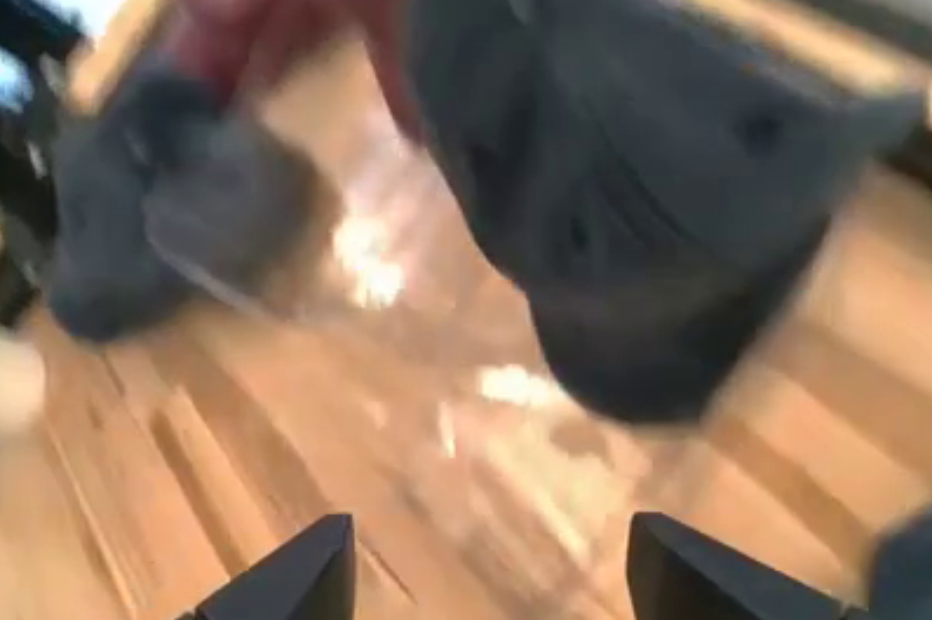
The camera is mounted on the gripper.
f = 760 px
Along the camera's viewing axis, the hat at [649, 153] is 0.197 meters out.
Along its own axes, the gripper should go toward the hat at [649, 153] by 0.046 meters right and 0.050 meters up.
